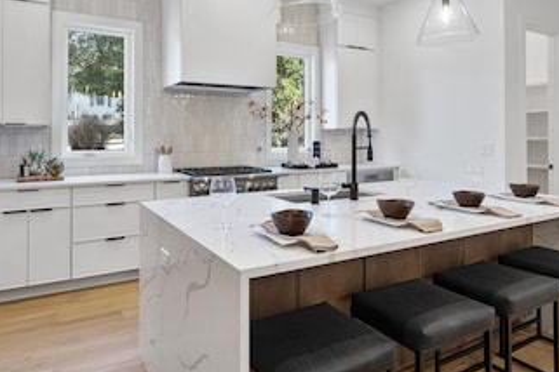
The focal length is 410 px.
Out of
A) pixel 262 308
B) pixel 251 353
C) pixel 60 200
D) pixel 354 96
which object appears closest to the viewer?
pixel 251 353

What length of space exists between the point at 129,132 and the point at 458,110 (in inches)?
128

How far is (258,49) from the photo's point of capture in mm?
3795

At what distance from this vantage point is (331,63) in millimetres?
4729

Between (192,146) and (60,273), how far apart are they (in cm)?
163

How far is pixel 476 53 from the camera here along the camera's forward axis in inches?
156

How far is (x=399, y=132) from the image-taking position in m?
4.90

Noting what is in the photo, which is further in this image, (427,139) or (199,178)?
(427,139)

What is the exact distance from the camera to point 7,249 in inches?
112

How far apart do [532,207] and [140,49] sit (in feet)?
10.7

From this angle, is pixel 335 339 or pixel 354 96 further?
pixel 354 96

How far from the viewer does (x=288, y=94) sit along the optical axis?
4666mm

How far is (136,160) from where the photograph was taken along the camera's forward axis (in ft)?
12.4

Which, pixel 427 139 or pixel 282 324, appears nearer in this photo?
pixel 282 324

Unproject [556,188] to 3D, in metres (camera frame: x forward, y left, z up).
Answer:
(4.38, -2.72, 0.03)

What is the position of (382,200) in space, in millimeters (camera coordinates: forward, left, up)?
(1767, -413, -42)

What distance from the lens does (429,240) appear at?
1537 millimetres

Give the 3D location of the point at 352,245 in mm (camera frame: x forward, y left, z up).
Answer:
(1368, -223, -176)

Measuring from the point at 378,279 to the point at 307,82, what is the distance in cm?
331

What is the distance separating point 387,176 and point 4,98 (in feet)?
12.9

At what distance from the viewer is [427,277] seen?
7.23ft

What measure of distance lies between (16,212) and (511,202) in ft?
10.3

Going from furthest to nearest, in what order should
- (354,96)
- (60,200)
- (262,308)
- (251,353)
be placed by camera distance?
1. (354,96)
2. (60,200)
3. (262,308)
4. (251,353)
